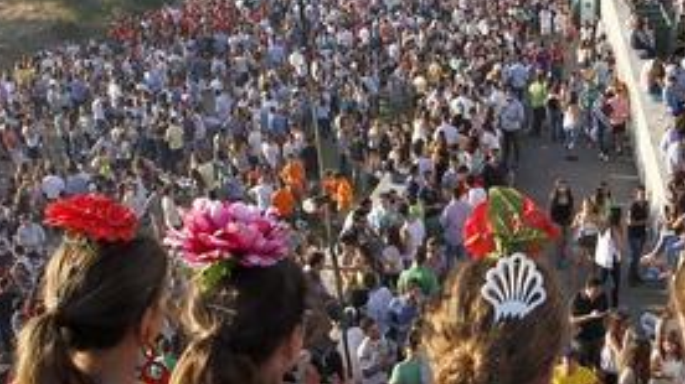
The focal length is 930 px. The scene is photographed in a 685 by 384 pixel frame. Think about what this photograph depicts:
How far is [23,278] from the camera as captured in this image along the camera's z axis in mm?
10403

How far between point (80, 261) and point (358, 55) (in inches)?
708

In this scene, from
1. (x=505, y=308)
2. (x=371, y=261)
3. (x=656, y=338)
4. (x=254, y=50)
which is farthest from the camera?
(x=254, y=50)

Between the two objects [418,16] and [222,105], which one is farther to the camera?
[418,16]

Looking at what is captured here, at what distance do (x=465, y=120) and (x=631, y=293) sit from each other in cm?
389

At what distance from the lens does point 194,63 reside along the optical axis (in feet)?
71.5

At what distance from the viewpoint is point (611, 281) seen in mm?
9064

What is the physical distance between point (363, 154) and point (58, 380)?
12.3 metres

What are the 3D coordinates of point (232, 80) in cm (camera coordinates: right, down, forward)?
(-229, -240, 2056)

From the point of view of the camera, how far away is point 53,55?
23298 millimetres

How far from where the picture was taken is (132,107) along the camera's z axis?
17.1 metres

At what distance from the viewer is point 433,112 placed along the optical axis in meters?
13.2

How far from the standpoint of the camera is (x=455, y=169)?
11.2 meters

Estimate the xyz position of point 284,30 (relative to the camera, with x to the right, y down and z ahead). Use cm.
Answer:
(-146, -421, 2475)

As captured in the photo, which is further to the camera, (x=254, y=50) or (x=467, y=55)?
(x=254, y=50)

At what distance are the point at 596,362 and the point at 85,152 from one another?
37.8ft

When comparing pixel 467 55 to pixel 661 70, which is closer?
pixel 661 70

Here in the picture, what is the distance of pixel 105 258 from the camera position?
2151 millimetres

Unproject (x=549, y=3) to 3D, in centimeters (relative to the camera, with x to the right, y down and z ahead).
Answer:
(589, -540, 2589)

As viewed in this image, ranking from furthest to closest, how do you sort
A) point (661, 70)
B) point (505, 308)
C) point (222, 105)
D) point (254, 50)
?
point (254, 50), point (222, 105), point (661, 70), point (505, 308)

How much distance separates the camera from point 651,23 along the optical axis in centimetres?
1709

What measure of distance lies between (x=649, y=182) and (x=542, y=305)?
34.9ft

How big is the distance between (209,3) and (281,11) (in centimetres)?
298
